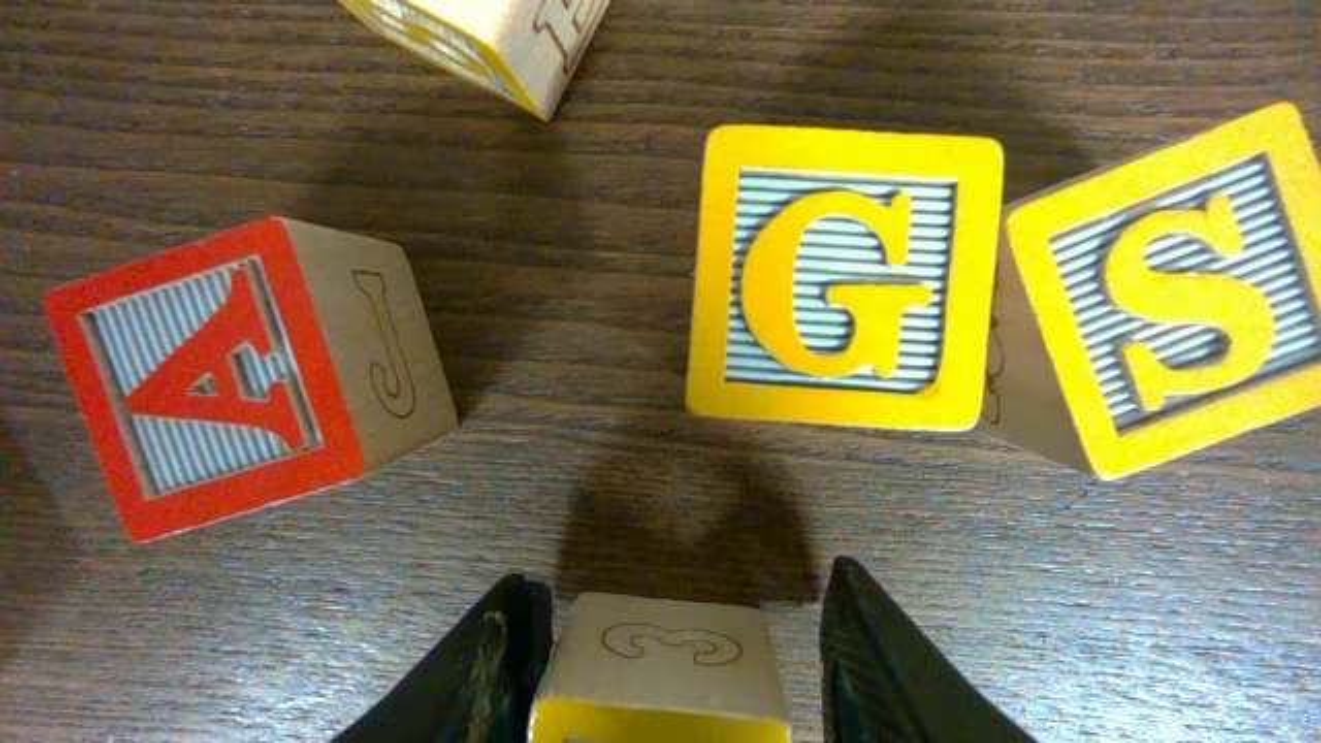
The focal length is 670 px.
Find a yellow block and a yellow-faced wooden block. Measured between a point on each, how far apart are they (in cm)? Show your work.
Yellow block: at (663, 677), depth ≈ 8.0 cm
Yellow-faced wooden block: at (1158, 320), depth ≈ 6.7 cm
Gap across the image ≈ 6.5 cm
Depth gap = 8.0 - 6.7 = 1.3 cm
Total distance = √(gap across the image² + depth gap²) = √(6.5² + 1.3²) = 6.6 cm
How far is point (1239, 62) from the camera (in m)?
0.094
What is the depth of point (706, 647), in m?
0.087
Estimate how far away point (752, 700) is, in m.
0.077
